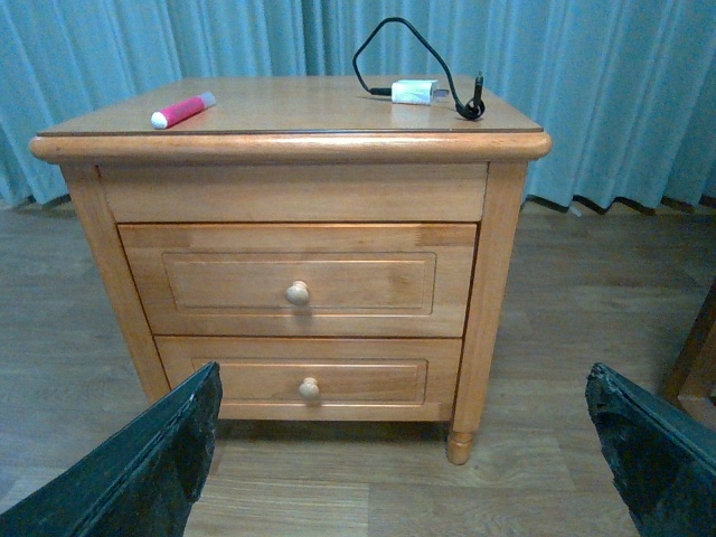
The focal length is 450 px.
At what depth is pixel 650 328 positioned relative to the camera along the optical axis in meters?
0.916

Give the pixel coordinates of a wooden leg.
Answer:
[699, 358]

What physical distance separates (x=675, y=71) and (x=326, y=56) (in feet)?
3.179

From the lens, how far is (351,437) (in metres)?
0.702

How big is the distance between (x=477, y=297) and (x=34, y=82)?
148.2cm

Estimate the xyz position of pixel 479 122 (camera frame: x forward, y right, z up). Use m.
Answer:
(0.415, 0.113, 0.142)

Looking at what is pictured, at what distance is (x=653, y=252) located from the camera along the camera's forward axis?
1.186m

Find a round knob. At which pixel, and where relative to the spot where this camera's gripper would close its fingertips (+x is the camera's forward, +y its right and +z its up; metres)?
(297,292), offset (0.372, -0.073, 0.003)

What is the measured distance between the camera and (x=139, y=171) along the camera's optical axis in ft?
1.391

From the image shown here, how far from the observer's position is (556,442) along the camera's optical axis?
686 millimetres

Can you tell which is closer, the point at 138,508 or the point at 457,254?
the point at 138,508

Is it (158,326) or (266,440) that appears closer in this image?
(158,326)

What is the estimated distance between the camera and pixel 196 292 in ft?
1.626

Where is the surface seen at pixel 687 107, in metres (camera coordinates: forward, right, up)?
(1.226, 0.914, 0.461)

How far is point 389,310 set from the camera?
501 millimetres

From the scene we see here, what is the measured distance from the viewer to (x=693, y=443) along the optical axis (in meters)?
0.072

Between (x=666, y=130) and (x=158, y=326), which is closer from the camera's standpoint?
(x=158, y=326)

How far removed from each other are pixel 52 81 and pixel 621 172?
1.754 meters

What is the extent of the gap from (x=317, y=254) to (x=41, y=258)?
1121 mm
